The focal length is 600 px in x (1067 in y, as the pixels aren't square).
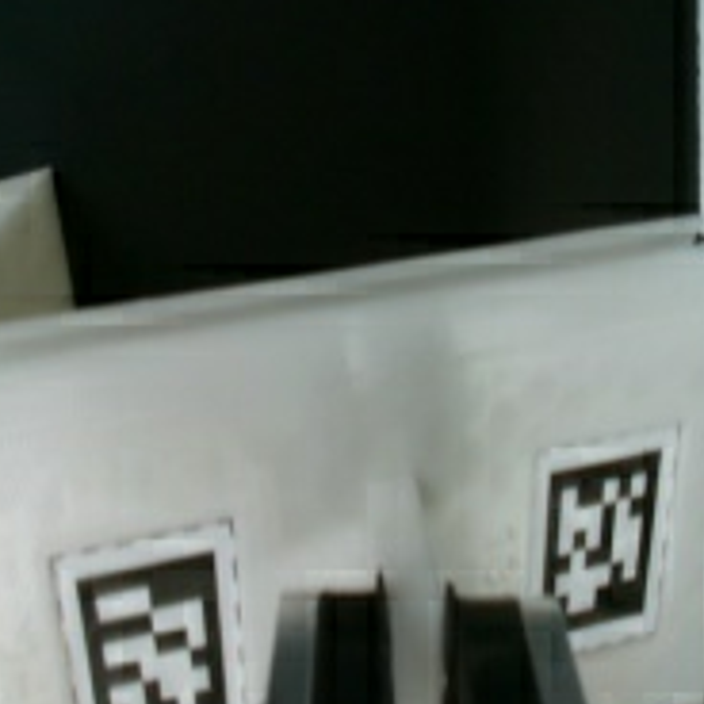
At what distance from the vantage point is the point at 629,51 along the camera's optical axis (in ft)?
0.519

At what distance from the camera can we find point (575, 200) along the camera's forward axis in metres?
0.164

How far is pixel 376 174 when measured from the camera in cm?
15.5

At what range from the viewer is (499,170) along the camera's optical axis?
0.159 meters

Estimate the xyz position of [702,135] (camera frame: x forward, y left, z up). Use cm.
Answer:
(16.5, -9.7, 3.4)

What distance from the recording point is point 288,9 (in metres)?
0.143

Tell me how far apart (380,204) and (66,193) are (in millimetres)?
76

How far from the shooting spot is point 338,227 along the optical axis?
15.7 centimetres

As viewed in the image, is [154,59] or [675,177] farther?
[675,177]

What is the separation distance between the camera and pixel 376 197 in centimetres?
15.6

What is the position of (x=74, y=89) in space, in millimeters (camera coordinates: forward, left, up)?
(141, 64, 34)

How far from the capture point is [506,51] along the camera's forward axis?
153 mm

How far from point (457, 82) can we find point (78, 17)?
0.294 feet

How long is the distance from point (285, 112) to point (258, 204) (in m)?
0.015

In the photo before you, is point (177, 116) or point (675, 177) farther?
point (675, 177)

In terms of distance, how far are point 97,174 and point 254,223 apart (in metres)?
0.037

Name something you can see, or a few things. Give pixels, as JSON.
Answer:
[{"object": "block", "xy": [361, 434]}]
